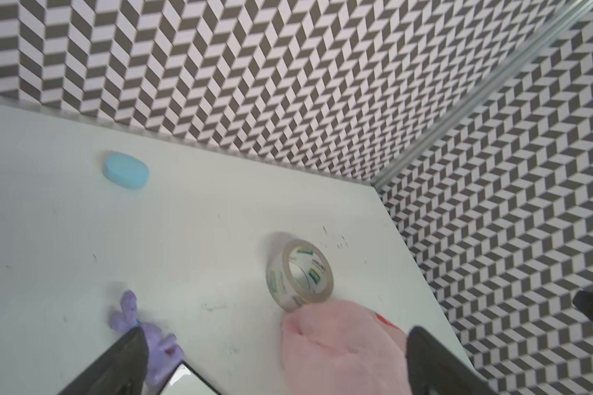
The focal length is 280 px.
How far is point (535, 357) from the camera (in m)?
0.611
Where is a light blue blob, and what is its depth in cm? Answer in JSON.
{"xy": [124, 170], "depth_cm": 39.4}
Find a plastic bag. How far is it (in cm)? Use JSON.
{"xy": [345, 367], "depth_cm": 31.6}
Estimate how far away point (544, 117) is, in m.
0.620
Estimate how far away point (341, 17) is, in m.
0.466
